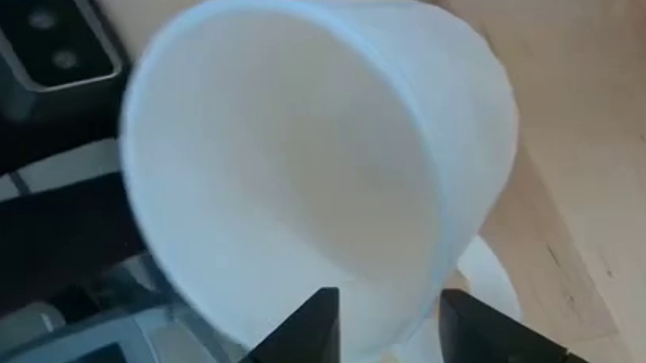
Would you say the handle seen at x=492, y=275 is left or right of the gripper?
right
The handle seen at x=492, y=275: how far in front of the fingers, along the direction the hand points? Use cm. Digits only.
7.0
